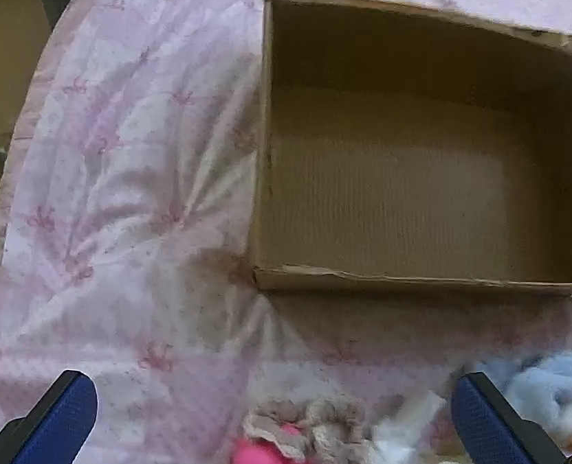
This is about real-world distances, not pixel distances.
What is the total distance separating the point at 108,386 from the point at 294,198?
194 millimetres

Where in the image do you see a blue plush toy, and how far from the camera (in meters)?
(547, 387), 0.194 meters

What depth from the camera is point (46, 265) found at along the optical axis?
309 millimetres

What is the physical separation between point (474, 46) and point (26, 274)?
395mm

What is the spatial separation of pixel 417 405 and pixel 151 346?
6.89 inches

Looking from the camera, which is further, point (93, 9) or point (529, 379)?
point (93, 9)

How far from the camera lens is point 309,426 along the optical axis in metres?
0.231

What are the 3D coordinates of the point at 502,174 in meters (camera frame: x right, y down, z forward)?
(0.194, -0.053, 0.342)

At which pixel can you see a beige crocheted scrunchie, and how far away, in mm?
(320,432), 216 mm

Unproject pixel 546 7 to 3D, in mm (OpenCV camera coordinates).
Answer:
(546, -474, 672)

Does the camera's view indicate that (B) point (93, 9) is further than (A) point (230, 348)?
Yes

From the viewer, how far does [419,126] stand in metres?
0.350

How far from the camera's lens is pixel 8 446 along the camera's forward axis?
66 millimetres

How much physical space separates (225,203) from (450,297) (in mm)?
192

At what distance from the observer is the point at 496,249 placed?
1.057 feet

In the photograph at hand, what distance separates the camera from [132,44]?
0.398 m

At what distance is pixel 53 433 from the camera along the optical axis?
80 mm

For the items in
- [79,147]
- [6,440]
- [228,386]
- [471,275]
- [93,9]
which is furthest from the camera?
[93,9]

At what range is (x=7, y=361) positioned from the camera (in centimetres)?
24.1
